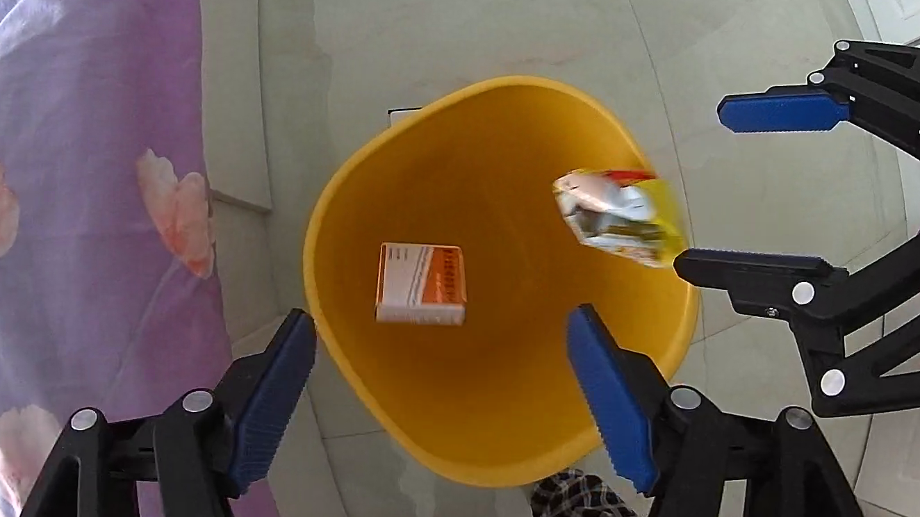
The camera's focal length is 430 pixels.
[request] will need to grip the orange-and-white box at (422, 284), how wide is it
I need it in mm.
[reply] Looks like 49 mm.
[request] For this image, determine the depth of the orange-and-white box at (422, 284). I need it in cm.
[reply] 24 cm, roughly.
